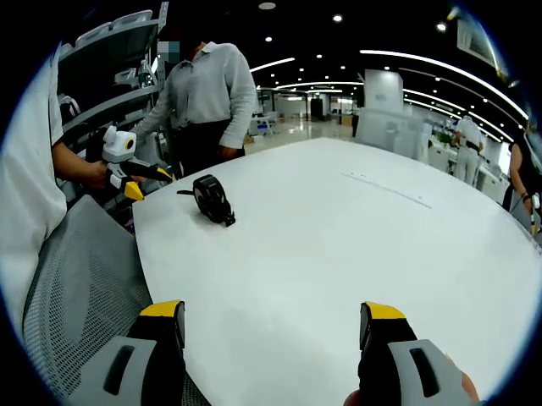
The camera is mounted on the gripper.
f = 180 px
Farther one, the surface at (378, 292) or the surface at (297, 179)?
The surface at (297, 179).
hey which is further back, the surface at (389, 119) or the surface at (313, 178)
The surface at (389, 119).
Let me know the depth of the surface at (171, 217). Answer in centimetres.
39.3 cm.
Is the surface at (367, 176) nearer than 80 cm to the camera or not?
Yes.
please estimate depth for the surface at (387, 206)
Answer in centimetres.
33.7 cm.
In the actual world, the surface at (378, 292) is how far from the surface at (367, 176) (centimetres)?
39.4 cm.
